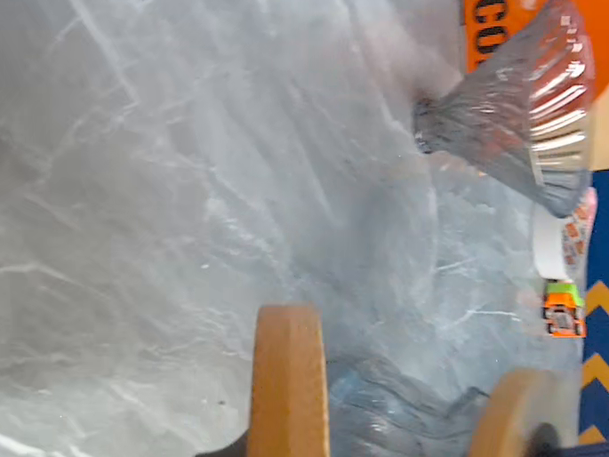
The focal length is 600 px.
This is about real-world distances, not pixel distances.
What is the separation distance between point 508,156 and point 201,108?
0.543ft

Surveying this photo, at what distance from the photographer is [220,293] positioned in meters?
0.25

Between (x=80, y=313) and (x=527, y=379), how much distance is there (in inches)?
6.61

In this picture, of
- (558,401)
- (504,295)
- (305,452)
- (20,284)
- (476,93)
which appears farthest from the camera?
(504,295)

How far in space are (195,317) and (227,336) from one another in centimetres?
2.0

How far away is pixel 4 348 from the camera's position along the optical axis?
17.9cm

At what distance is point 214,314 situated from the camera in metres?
0.25

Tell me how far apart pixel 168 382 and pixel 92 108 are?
0.324ft

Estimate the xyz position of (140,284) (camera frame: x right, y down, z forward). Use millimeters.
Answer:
(-61, 20, 219)

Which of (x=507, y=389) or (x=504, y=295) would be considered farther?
(x=504, y=295)

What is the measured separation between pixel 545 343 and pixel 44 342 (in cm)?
50.9

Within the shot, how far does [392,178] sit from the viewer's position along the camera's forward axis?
355 millimetres

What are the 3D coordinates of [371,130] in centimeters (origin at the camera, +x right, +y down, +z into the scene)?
(3.6, -5.0, 33.7)

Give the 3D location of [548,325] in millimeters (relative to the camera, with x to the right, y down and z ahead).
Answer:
(234, 89, 579)

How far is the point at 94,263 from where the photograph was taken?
20.3 cm

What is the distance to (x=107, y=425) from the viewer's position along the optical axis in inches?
8.14

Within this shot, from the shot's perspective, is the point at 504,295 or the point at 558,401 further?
the point at 504,295

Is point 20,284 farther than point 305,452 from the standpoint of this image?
Yes

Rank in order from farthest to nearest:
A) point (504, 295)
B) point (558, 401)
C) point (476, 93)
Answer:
point (504, 295) > point (476, 93) > point (558, 401)

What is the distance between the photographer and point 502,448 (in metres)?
0.21

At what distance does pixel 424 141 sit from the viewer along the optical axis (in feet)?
1.24

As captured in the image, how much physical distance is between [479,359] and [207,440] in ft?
0.91

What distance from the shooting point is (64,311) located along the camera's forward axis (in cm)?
19.5
